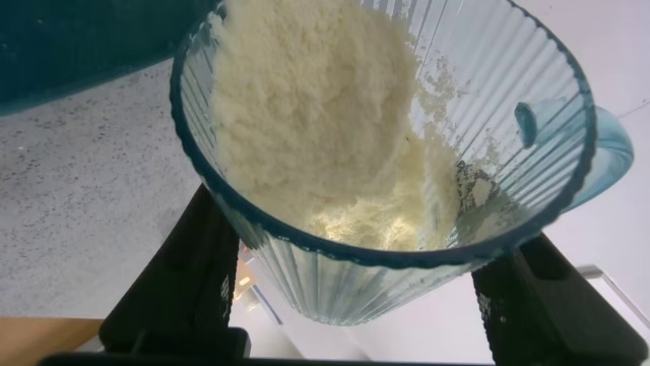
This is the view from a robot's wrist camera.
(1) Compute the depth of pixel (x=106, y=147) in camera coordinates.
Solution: 0.272m or so.
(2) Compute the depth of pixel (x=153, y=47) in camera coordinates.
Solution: 0.127m or so.
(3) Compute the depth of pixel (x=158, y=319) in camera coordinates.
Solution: 0.067m or so.
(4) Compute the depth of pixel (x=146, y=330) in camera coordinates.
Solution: 0.065m or so.
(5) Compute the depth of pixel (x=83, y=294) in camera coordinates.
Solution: 0.504m or so.
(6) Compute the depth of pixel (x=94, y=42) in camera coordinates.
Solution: 0.118m or so.
